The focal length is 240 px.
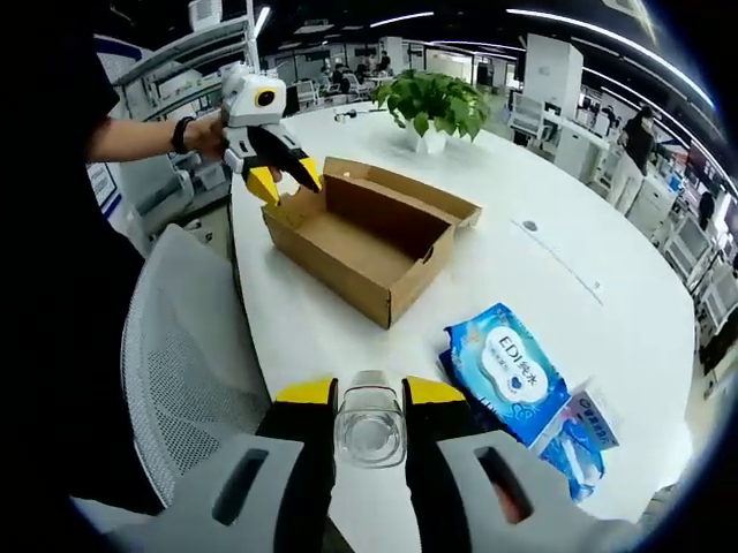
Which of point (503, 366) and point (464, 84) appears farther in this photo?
point (464, 84)

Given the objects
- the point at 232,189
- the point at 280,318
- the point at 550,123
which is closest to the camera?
the point at 280,318

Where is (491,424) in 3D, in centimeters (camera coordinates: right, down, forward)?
(13.8, 17.3, 21.1)

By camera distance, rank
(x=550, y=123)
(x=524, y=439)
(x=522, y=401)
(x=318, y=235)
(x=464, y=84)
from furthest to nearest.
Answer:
1. (x=550, y=123)
2. (x=464, y=84)
3. (x=318, y=235)
4. (x=522, y=401)
5. (x=524, y=439)

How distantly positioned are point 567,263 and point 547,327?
0.629 ft

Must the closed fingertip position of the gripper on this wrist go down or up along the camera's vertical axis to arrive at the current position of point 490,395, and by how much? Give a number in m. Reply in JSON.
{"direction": "down", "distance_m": 0.079}

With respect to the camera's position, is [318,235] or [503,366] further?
[318,235]

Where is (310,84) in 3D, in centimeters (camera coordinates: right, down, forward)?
(-131.5, -417.5, 408.8)

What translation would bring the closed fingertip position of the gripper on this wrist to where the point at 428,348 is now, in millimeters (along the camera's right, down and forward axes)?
(66, 45, 178)

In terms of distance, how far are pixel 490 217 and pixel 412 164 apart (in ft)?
1.022

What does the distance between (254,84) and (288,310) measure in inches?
12.55

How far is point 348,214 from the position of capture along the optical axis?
0.480 m

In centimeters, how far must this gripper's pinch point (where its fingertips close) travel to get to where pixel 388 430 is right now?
5.1

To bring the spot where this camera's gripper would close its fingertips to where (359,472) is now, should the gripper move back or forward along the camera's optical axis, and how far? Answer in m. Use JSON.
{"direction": "forward", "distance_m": 0.076}

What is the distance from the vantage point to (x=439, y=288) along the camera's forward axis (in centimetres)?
37.0

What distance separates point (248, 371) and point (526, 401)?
0.372 meters

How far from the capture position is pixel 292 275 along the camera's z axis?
404mm

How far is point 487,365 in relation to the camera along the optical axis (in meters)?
0.240

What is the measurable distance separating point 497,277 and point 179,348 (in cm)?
49.6

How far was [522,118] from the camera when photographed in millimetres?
2155

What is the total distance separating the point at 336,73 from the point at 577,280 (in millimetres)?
6681

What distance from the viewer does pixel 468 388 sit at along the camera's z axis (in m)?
0.231

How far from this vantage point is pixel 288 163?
0.258m

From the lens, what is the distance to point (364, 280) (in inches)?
11.12

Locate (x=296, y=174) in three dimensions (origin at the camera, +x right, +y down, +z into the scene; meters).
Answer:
(-0.085, -0.115, 0.259)

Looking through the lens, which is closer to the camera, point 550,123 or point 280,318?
point 280,318

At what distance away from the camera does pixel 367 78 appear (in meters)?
4.580
